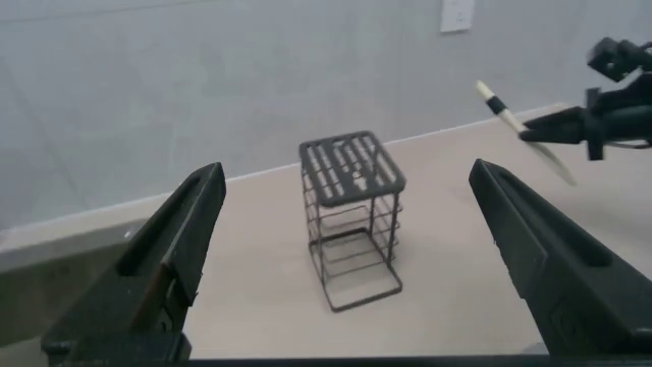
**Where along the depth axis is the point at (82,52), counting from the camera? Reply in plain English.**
In camera coordinates, the point at (82,52) has a depth of 60.3 cm.

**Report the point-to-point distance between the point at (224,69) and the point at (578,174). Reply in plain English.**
distance from the point at (224,69) to the point at (578,174) is roughly 83.3 cm

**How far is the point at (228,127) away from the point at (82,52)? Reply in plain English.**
Between the point at (228,127) and the point at (82,52), the distance is 29.9 cm.

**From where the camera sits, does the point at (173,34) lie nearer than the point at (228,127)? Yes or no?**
yes

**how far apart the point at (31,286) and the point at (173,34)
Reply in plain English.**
distance from the point at (31,286) to the point at (173,34) is roughly 56.8 cm

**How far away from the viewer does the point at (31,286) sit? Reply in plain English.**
The distance between the camera and the point at (31,286) comes out to 64.4 cm.

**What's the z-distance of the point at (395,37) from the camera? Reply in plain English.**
Looking through the camera, the point at (395,37) is about 78.5 cm away.

